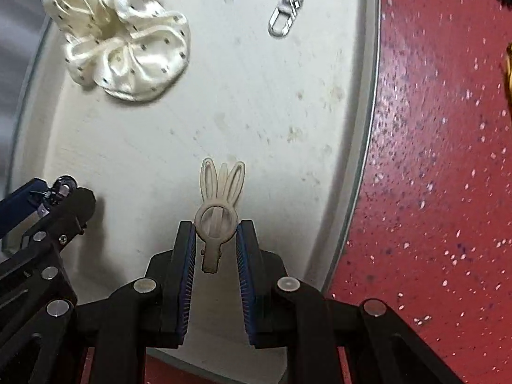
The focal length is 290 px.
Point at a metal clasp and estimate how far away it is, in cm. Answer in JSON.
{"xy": [289, 6], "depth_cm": 14.7}
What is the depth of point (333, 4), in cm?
14.0
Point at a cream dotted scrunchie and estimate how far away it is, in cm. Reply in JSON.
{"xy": [124, 45], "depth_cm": 15.4}
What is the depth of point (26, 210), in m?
0.151
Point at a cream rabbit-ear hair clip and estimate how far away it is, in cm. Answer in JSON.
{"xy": [218, 204], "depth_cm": 13.2}
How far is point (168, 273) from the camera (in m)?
0.083
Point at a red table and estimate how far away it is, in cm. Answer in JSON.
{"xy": [455, 213], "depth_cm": 11.5}
